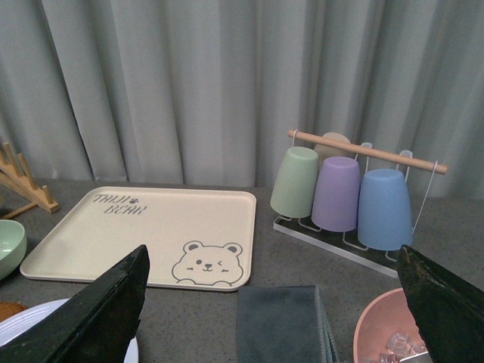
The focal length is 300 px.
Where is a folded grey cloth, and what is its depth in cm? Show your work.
Location: (275, 324)
Edge pixels: (237, 324), (329, 324)
Size in pixels = 329 - 237 = 92 px
True size ~ 12.1 cm
Distance from the camera = focal length * true size / size in pixels = 300 * 12.1 / 92 = 39.5 cm
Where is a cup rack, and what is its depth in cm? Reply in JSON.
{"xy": [327, 240], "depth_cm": 53.4}
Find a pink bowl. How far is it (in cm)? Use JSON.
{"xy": [390, 333], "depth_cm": 34.6}
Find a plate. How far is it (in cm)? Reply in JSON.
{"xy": [22, 321], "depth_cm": 37.8}
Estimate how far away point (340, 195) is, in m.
0.460
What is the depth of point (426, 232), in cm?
57.0
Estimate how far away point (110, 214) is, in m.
0.626
